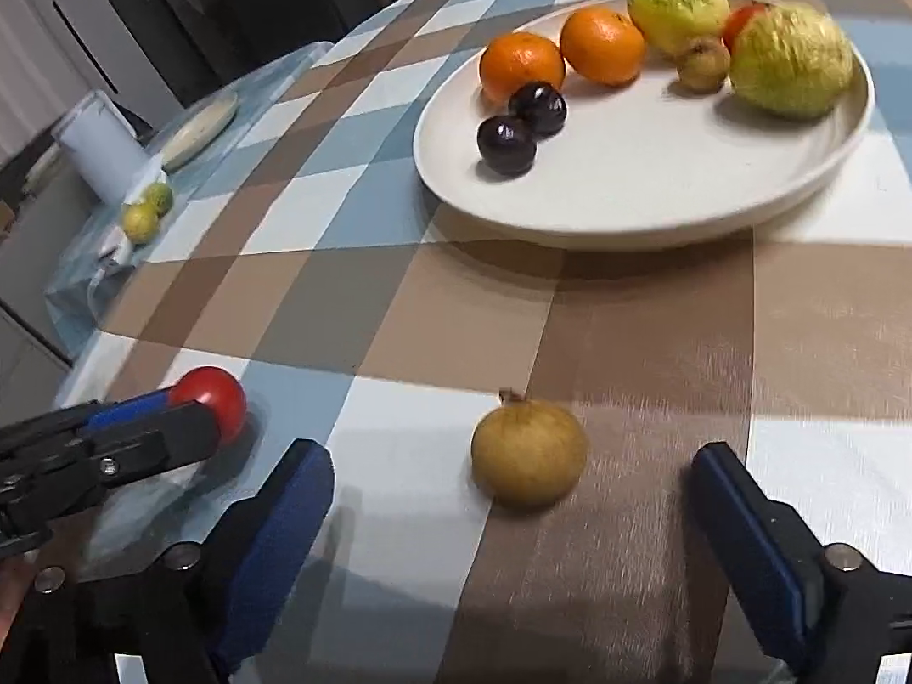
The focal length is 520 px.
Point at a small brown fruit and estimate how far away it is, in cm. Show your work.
Pixel: (530, 449)
Opposite edges: (473, 437), (583, 470)
Size in the image = sqrt((583 - 473)^2 + (470 - 437)^2) = 115 px
Physical size ≈ 2.9 cm
Distance from the camera = focal length * physical size / size in the image = 520 * 2.9 / 115 = 13.1 cm
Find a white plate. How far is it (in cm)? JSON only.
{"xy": [648, 166], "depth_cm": 19.9}
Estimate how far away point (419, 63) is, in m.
0.358
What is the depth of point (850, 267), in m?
0.143
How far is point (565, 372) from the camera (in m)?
0.157
